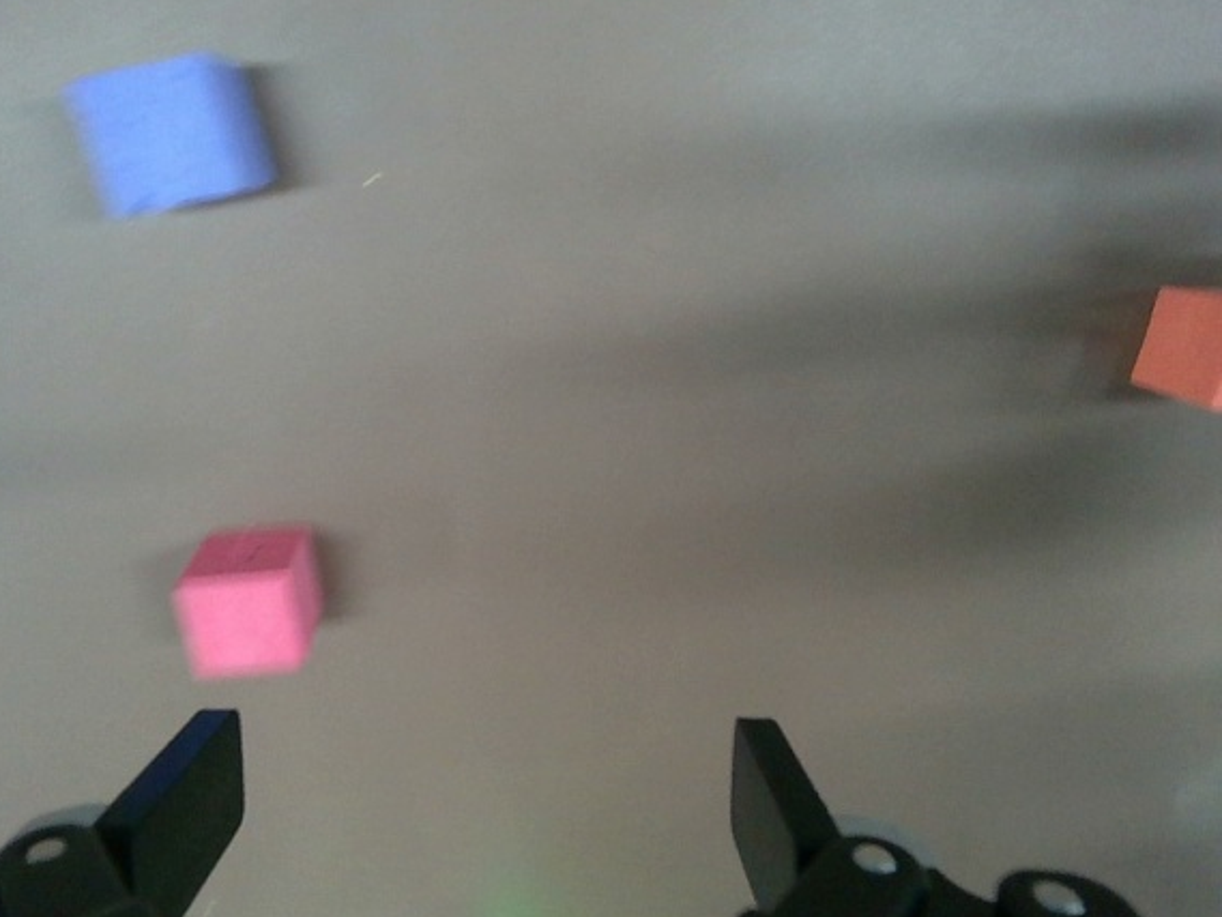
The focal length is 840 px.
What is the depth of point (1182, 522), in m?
0.55
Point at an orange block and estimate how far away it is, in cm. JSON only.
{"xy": [1184, 344], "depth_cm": 47.8}
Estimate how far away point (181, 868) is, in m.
0.13
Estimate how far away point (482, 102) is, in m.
0.42
